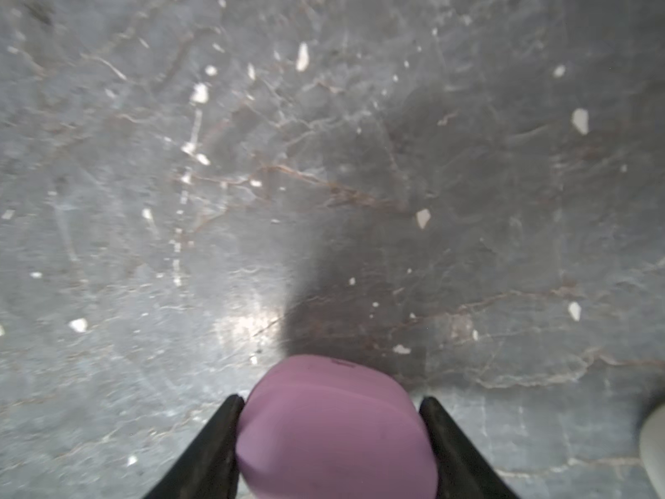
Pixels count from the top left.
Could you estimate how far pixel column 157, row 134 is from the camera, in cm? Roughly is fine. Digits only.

10

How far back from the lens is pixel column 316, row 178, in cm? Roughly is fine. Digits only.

10

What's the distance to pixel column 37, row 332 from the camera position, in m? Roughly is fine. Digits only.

0.13

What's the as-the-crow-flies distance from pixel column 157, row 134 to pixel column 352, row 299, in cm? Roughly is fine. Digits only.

9

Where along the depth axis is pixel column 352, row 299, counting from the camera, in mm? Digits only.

105

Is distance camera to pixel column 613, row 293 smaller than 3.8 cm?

No.

